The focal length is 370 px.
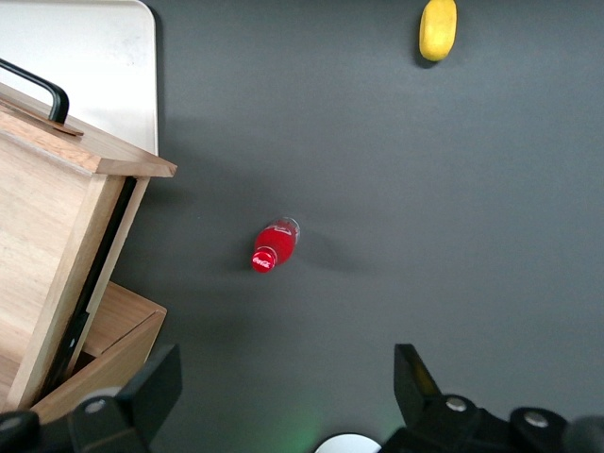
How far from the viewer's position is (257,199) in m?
0.614

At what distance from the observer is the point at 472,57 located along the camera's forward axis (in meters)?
0.558

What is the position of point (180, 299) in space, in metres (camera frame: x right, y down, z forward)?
(-0.225, 0.130, 0.651)

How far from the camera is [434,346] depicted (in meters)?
0.643

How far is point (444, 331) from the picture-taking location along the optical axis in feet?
2.090

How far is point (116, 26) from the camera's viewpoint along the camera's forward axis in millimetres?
577

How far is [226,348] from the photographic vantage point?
2.174 feet

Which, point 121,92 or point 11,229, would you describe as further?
point 121,92

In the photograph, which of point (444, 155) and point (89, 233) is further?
point (444, 155)

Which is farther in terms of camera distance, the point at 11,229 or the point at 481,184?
the point at 481,184

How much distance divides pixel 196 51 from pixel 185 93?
0.225 feet

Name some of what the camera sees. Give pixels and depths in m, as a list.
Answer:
- red bottle (273, 245): 0.488 m

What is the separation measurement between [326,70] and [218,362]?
0.543 m

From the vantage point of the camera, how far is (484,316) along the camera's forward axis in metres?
0.629

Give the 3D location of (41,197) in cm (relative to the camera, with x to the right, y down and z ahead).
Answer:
(-27.7, -3.1, 37.6)

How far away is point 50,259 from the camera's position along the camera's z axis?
1.283ft

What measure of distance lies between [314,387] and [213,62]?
0.589 meters

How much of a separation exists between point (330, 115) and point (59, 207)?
0.395 metres
